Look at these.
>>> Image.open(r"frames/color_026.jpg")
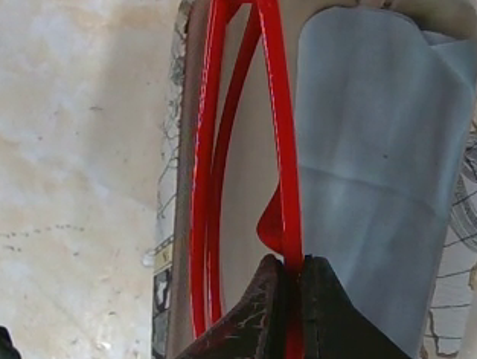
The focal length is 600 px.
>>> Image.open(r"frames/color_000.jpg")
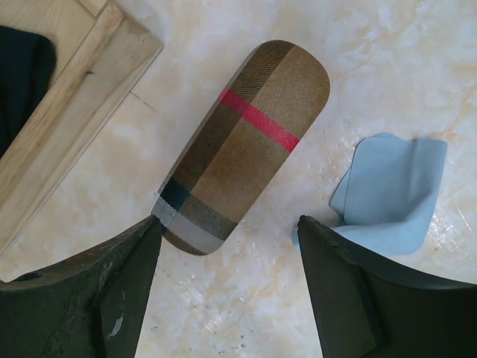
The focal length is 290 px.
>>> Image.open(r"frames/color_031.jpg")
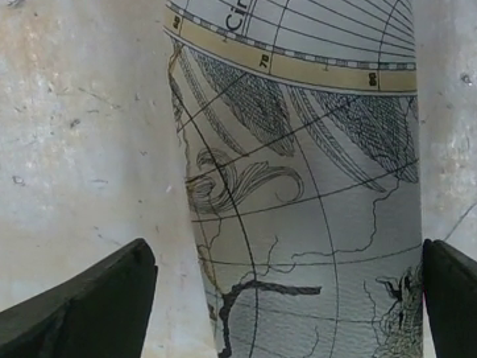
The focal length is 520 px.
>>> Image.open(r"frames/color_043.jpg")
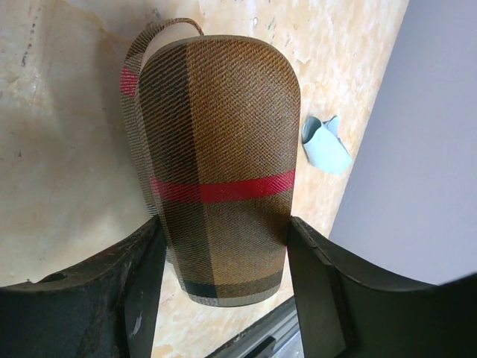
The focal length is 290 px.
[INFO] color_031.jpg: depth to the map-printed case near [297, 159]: 0.118 metres.
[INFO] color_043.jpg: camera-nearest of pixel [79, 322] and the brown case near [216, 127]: Pixel [79, 322].
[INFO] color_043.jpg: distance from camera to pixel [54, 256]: 0.138 metres.
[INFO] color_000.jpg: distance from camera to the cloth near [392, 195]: 0.189 metres.
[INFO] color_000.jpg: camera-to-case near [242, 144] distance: 0.184 metres.
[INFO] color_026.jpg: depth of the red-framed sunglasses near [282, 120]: 0.121 metres.
